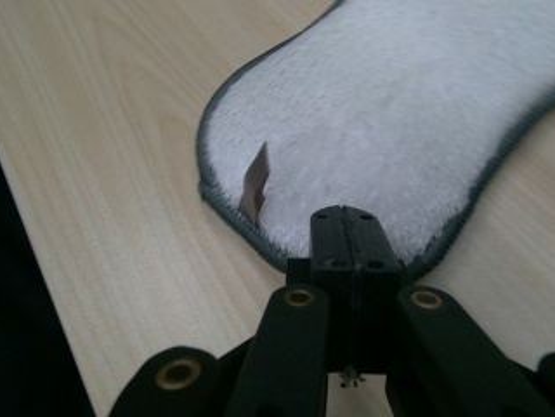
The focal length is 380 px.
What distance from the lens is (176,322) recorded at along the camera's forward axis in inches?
4.99

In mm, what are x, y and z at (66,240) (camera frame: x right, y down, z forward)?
(-80, 12, 149)

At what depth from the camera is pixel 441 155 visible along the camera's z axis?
126 millimetres

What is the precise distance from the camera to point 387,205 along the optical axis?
4.66 inches

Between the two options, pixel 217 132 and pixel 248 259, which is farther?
pixel 217 132

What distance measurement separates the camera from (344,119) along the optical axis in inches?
5.49

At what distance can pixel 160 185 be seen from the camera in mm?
150

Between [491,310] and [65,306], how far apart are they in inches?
5.56

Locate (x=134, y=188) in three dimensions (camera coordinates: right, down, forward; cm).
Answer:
(-5.6, -0.8, 15.2)

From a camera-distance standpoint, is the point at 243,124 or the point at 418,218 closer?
the point at 418,218

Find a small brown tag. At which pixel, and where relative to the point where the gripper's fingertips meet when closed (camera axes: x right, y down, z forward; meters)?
[255, 186], offset (-0.024, -0.014, 0.024)

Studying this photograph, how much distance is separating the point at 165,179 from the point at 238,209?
0.036 meters

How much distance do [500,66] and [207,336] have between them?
14.3 centimetres

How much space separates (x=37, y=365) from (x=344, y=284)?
21.1cm

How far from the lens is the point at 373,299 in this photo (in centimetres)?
7.3

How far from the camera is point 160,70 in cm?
17.4

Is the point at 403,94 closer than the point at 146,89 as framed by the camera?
Yes

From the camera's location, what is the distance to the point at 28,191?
0.163 meters
